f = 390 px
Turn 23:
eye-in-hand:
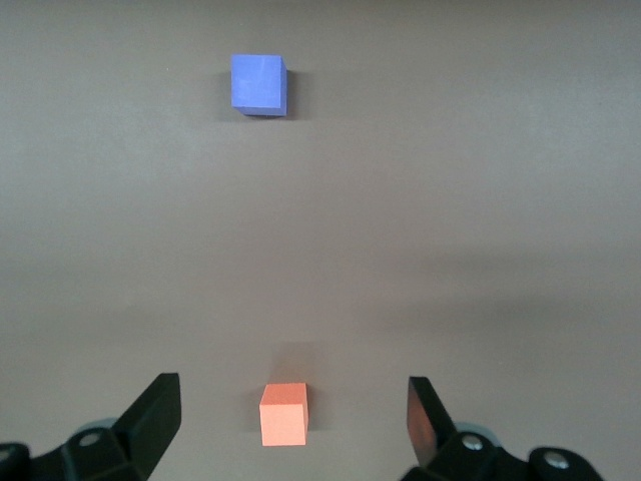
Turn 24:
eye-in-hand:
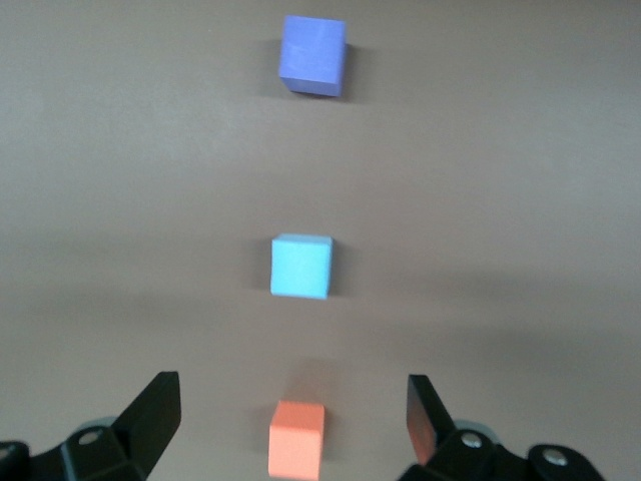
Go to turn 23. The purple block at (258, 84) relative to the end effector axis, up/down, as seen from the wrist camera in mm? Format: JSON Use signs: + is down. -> {"down_mm": -210}
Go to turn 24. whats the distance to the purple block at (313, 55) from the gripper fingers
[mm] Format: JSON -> {"result_mm": 331}
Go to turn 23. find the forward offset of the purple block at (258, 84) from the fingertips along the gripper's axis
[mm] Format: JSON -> {"result_mm": 320}
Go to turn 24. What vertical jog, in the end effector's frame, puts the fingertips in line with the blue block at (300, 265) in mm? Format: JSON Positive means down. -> {"down_mm": -4}
